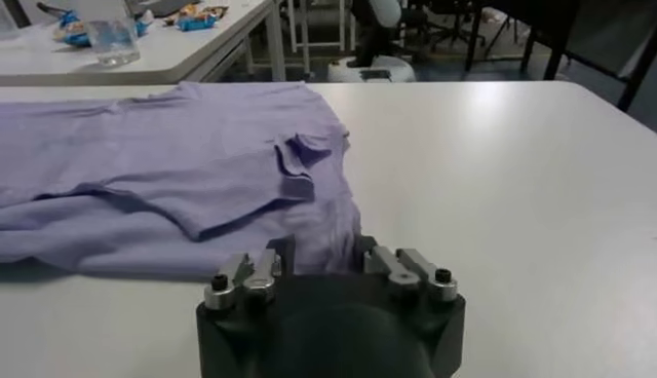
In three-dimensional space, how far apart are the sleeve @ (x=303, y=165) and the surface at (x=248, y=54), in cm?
298.7
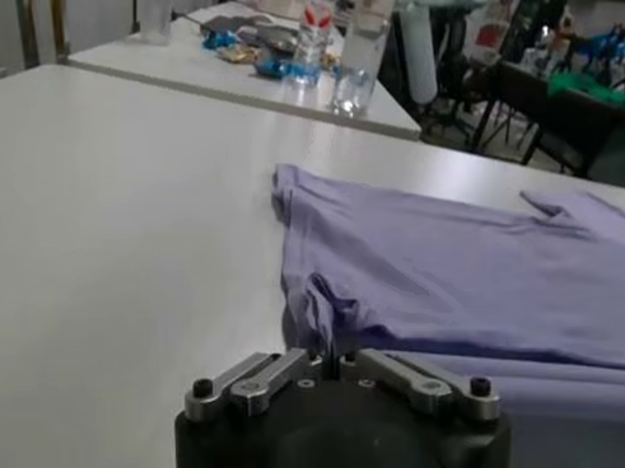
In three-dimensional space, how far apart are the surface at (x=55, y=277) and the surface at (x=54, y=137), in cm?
21.5
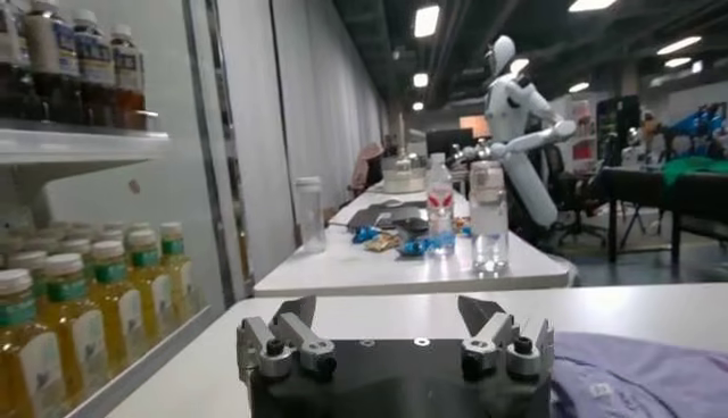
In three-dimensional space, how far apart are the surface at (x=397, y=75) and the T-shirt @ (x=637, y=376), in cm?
747.1
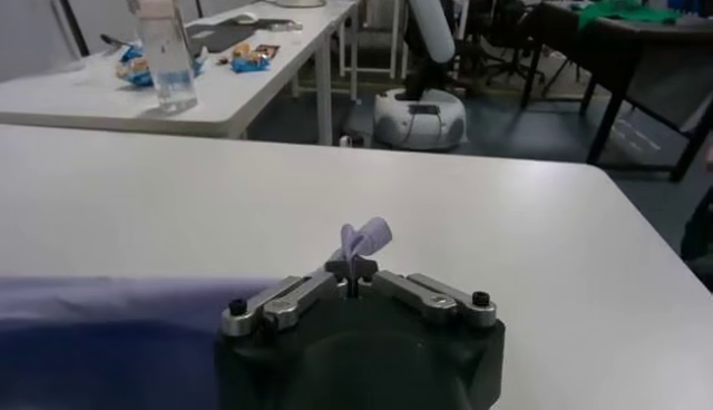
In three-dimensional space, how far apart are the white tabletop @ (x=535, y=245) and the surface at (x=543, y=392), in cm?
16.5
